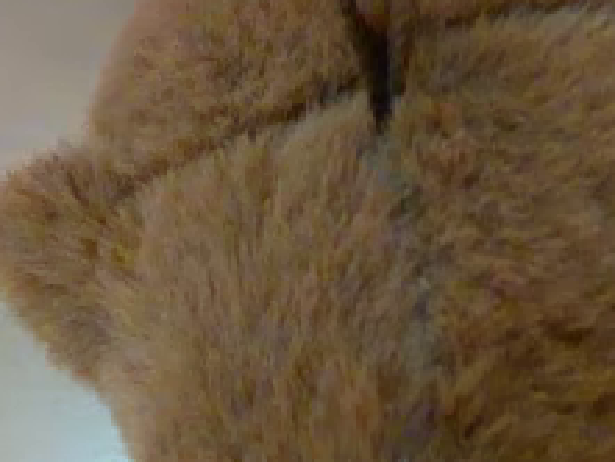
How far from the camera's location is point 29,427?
0.269 m

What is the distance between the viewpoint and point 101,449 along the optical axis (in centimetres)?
26.7

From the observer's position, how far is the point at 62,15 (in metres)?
0.256

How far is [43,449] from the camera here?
0.884ft
